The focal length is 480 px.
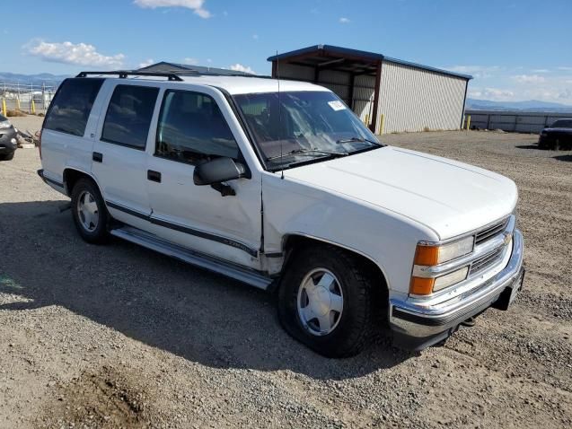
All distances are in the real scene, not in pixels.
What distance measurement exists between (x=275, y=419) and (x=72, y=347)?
1.70 metres

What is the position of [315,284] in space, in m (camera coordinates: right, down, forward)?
(0.22, 0.52, 3.60)

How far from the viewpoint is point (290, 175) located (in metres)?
3.61

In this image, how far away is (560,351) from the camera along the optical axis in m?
3.69

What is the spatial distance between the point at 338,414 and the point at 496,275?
5.00 ft

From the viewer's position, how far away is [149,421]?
2849mm

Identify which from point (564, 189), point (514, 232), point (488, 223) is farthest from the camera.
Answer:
point (564, 189)

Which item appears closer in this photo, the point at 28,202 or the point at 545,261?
the point at 545,261

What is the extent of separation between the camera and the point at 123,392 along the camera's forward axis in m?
3.10

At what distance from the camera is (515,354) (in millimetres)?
3644

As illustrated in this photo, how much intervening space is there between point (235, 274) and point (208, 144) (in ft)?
3.66

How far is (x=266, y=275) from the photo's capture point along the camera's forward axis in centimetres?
397

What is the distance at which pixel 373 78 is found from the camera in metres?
36.1

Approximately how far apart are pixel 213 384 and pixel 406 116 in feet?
103

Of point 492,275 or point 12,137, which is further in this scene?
point 12,137

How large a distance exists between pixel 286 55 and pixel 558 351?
1056 inches

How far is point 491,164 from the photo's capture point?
14.5 m

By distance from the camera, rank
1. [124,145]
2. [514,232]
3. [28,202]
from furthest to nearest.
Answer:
1. [28,202]
2. [124,145]
3. [514,232]

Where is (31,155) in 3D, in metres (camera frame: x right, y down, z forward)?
(-6.71, -1.55, 12.79)

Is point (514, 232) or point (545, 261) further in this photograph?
point (545, 261)

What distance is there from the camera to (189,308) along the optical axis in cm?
426

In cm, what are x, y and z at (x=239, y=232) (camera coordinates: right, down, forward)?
(-38, 15, 396)

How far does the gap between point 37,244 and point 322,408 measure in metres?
4.31
